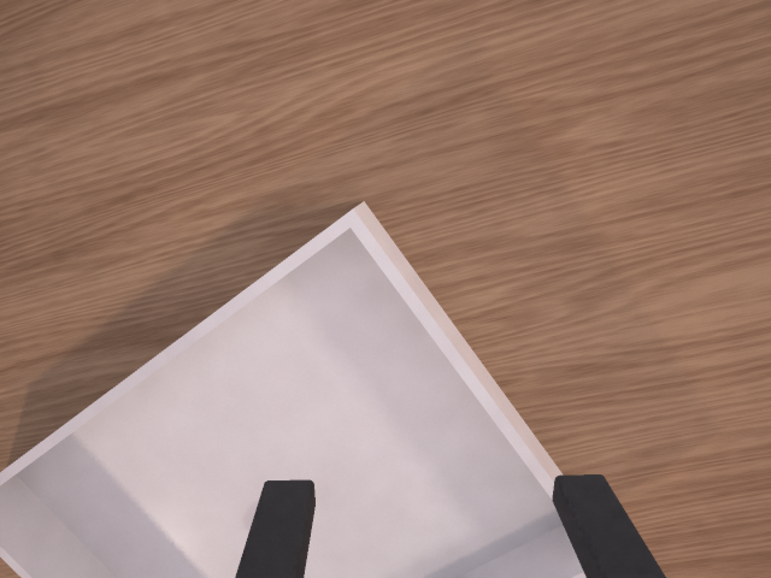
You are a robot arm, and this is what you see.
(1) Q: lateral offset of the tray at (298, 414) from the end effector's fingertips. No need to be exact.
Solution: About 62 mm left, I think.
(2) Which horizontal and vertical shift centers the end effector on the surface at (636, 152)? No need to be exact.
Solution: Go 121 mm right and 53 mm up.
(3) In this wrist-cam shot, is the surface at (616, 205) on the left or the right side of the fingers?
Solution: I'd say right.
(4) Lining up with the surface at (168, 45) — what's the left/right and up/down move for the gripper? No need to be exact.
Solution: Approximately 122 mm left and 106 mm up.
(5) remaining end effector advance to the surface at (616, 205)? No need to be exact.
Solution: About 176 mm, forward only.
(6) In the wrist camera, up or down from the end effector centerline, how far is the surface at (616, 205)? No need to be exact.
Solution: Around 26 mm up, I think.
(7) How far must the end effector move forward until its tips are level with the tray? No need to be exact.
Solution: About 180 mm.
